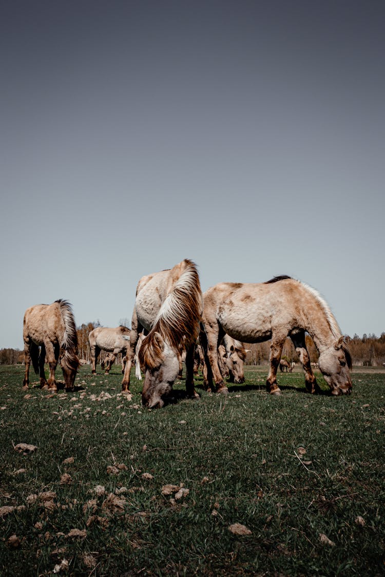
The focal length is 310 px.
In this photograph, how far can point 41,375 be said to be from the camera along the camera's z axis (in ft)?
40.7

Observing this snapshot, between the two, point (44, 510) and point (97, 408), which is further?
point (97, 408)

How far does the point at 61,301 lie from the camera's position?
12.3 metres

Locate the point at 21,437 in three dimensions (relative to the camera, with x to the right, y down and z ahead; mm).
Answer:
(-2547, 2222, 4656)

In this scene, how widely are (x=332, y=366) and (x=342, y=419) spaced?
369cm

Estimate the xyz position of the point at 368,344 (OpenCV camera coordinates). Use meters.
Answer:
(26.80, 8.58, 47.56)

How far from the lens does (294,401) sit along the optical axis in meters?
7.31

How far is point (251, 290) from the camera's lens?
34.2 feet

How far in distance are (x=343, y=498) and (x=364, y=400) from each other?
5685 millimetres

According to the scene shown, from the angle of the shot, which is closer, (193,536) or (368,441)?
(193,536)

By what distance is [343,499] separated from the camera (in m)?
2.69

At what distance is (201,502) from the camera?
8.68ft

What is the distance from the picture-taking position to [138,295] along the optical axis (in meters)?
9.90

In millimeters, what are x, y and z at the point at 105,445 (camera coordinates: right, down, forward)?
(-1166, 2112, 4195)

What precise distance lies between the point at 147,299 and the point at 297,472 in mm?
6898

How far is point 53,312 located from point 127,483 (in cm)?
996

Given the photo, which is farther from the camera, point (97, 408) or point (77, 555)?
point (97, 408)

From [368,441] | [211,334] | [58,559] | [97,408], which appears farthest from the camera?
[211,334]

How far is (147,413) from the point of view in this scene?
6.20 meters

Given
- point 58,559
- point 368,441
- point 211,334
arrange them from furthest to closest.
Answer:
point 211,334 > point 368,441 > point 58,559

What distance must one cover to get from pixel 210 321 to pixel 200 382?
5.38 metres

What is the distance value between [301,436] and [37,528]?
3.37 m

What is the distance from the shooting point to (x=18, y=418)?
604 cm
